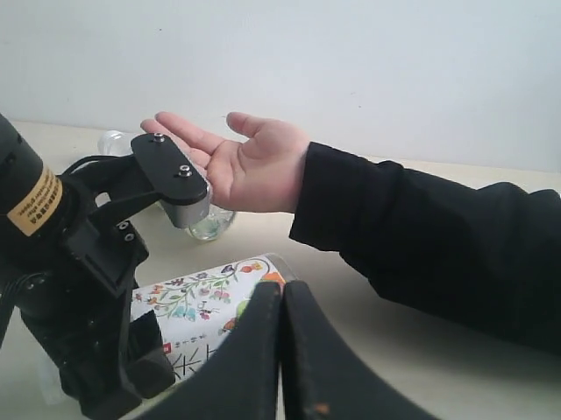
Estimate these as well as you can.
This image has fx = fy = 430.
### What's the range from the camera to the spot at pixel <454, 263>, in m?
0.294 m

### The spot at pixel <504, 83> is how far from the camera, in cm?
60.7 cm

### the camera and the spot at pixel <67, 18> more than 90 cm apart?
no

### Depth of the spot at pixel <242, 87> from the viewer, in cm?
63.6 cm

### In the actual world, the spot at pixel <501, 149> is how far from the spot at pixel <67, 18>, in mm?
656 mm

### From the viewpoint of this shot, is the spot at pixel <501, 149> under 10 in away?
no

